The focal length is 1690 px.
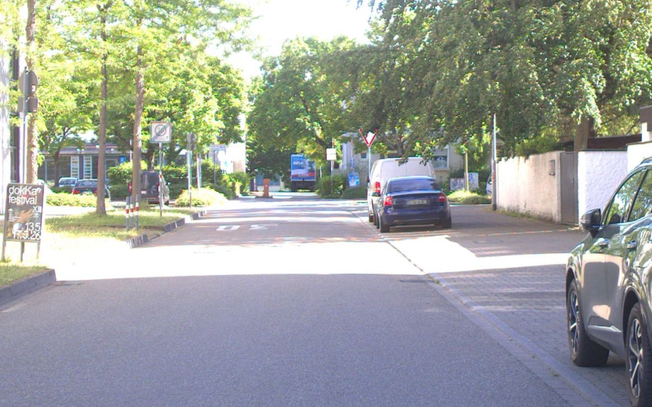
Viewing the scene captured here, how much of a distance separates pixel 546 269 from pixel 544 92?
14249 mm

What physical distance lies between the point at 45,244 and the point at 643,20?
1533 centimetres

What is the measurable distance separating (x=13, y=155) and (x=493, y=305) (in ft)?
132

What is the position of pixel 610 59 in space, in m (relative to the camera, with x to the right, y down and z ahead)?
(6.49, -3.26, 38.42)

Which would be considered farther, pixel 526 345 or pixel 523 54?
pixel 523 54

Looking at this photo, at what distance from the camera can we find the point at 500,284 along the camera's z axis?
2283 centimetres

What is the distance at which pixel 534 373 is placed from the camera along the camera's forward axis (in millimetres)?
12957

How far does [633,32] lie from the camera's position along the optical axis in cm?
3853

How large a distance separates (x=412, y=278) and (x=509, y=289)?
314 cm

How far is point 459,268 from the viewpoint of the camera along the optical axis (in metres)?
26.8

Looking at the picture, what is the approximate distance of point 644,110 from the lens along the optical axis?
4466 cm

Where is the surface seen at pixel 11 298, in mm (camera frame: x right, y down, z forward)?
(-3744, 1130, 20185)

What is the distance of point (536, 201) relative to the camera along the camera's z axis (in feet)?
162

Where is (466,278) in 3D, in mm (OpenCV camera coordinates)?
(2028, 1075, 24353)

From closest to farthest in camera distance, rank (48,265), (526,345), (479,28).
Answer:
(526,345), (48,265), (479,28)

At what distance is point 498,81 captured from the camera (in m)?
37.3

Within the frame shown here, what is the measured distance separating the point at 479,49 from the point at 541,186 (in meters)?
10.9

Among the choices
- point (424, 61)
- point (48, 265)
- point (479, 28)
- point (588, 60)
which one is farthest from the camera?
point (588, 60)

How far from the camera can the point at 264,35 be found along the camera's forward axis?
61.5 m

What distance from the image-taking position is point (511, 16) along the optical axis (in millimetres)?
40082

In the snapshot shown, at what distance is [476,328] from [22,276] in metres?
7.93

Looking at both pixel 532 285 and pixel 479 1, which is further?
pixel 479 1

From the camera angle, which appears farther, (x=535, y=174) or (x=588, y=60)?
(x=535, y=174)
